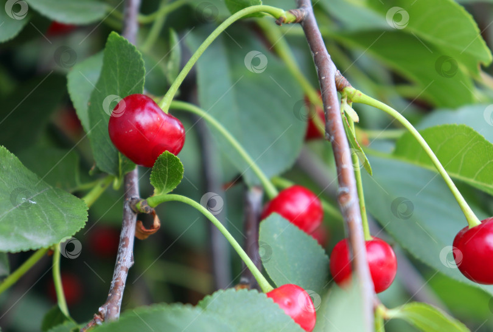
What's the range from the camera to the red cherry located at <144, 130> (metres)?
Answer:
about 0.152 m
Quick one: depth of the large green leaf located at <250, 100> (metres)?
Answer:
about 0.234 m
Ranking pixel <243, 129> and the green stem located at <424, 145> by distance from the camera, which comes out farther?
Answer:
pixel <243, 129>
Which of these two is further from the camera: pixel <402, 58>, the small green leaf located at <109, 94>?
Answer:
pixel <402, 58>
Taking 0.3 m as the threshold, is pixel <93, 69> beyond it from the camera?
Answer:
nope
Find the real distance, not the image one, between the small green leaf located at <109, 94> and the large green leaf located at <250, 100>. Measure in metres.
Answer:
about 0.076 m
Quick sanity check: pixel <40, 211> more than 0.2 m out from the camera?
Answer:
nope
